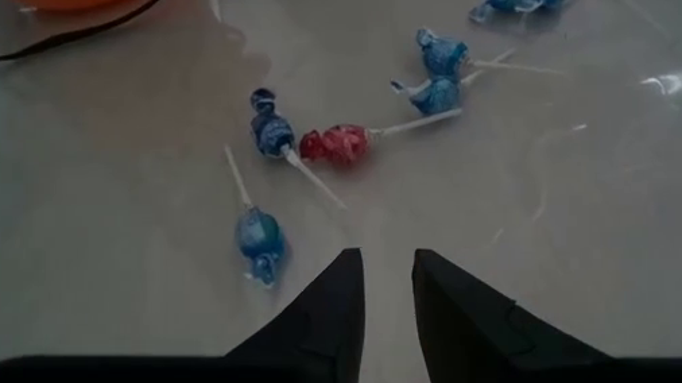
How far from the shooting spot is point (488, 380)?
61 mm

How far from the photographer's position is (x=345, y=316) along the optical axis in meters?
0.070

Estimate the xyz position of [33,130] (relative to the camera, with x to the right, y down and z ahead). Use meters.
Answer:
(-0.190, -0.038, 0.272)

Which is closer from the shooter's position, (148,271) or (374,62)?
(148,271)

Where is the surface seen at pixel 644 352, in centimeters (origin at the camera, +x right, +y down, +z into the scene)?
(10.6, 5.6, 15.0)

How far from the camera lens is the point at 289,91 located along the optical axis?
260 mm

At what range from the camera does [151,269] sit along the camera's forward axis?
0.200 metres

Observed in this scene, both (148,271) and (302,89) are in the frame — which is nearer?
(148,271)

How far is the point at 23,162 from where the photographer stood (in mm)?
255

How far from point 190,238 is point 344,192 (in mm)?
75

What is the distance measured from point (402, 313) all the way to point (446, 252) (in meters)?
0.032

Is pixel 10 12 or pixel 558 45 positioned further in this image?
pixel 10 12

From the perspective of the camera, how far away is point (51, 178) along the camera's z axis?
24.4cm

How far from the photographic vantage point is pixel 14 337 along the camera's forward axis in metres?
0.189

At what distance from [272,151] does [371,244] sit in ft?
0.230

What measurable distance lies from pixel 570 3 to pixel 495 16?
1.91 inches

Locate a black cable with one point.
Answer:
[53, 42]

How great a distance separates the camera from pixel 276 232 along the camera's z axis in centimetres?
18.8
